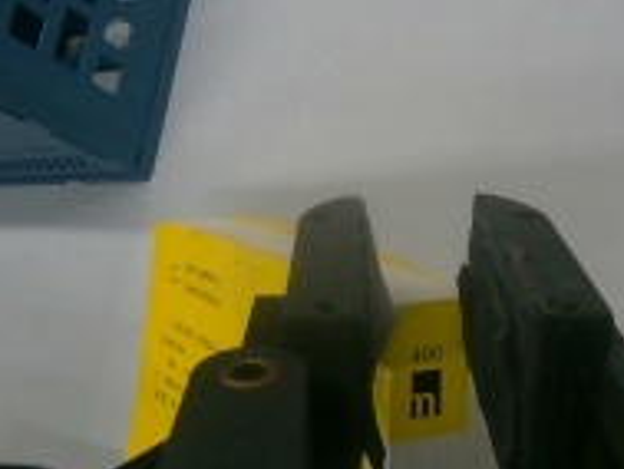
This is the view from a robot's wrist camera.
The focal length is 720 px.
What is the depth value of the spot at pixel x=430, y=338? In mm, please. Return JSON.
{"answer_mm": 98}

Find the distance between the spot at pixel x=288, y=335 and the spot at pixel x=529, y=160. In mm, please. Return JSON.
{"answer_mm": 147}

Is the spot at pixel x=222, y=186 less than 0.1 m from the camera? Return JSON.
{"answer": false}

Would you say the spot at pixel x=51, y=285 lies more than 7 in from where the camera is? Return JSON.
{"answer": true}

